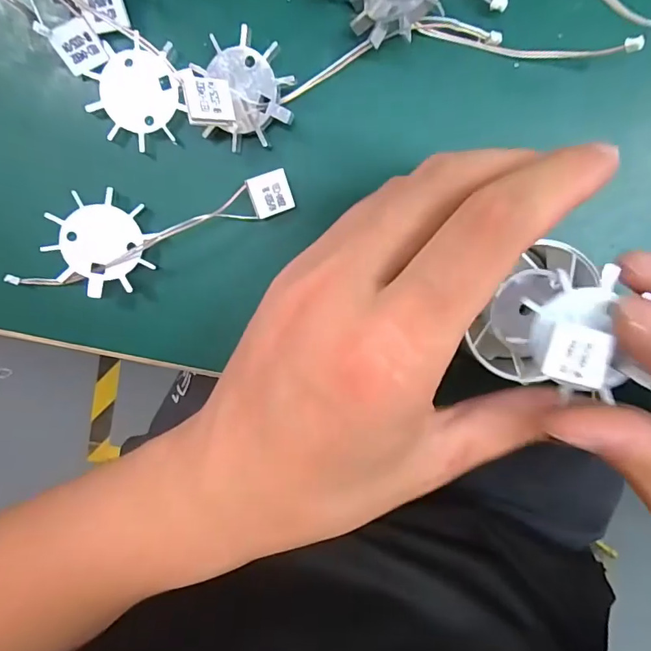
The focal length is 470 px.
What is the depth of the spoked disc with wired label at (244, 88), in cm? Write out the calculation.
Opposite edges: (243, 23), (243, 135)
True span ~ 4.0 cm
Span in the image = 135 - 23 = 112 px
Distance from the camera = focal length * true span / span in the image = 470 * 4.0 / 112 = 16.8 cm
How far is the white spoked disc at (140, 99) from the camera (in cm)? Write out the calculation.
Opposite edges: (139, 36), (139, 151)
True span ~ 4.3 cm
Span in the image = 151 - 36 = 115 px
Distance from the camera = focal length * true span / span in the image = 470 * 4.3 / 115 = 17.6 cm
